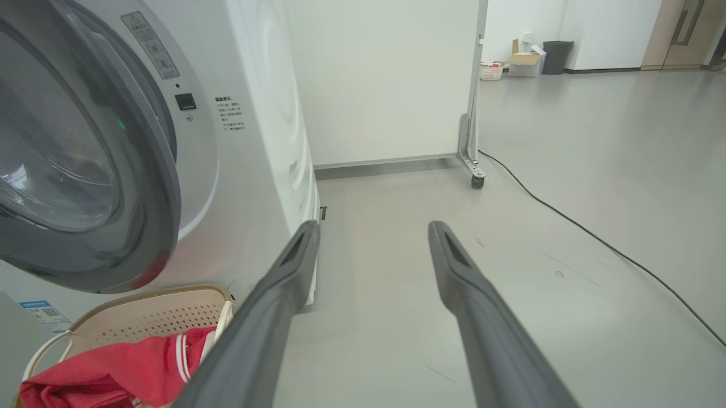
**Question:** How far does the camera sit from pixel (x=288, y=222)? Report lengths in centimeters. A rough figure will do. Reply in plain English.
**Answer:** The camera is separated from pixel (x=288, y=222) by 46 cm.

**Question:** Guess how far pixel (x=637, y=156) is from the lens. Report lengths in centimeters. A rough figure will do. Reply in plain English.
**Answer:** From the lens, pixel (x=637, y=156) is about 108 cm away.

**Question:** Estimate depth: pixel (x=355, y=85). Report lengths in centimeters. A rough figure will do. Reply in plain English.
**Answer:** The camera is separated from pixel (x=355, y=85) by 90 cm.

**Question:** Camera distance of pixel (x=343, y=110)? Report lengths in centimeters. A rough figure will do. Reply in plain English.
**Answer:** The depth of pixel (x=343, y=110) is 94 cm.

